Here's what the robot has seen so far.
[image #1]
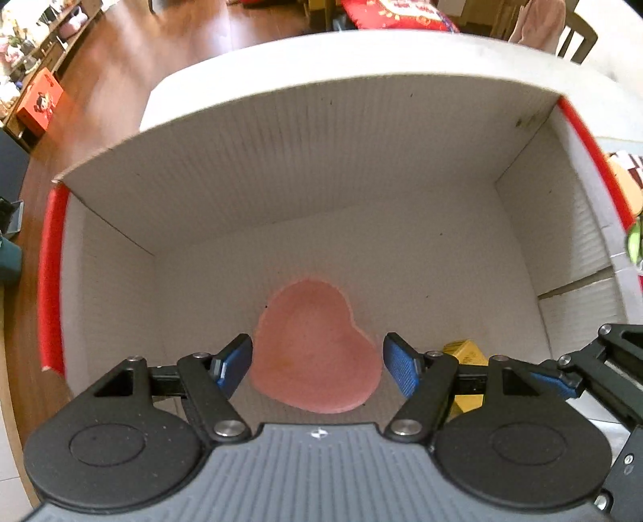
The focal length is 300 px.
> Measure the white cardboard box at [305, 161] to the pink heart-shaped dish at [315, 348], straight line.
9.9 centimeters
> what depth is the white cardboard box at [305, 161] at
15.1 centimeters
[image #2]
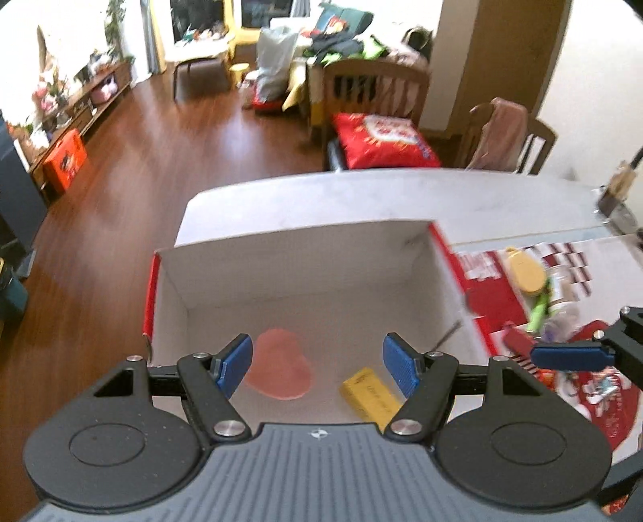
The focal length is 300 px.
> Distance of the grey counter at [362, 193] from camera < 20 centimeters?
no
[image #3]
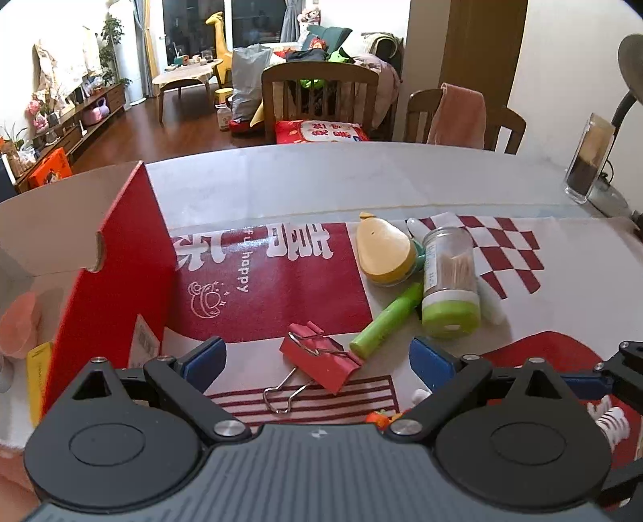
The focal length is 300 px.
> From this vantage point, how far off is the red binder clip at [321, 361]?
18.6 centimeters
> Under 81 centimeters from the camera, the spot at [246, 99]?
no
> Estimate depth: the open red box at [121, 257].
15.9 centimeters
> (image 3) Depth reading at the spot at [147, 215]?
20.2 centimeters
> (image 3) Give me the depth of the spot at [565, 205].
39.0 centimeters
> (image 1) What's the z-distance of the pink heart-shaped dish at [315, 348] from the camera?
15.8 centimeters
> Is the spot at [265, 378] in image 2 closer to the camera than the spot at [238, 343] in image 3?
no
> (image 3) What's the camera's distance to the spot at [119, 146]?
228.6 centimeters
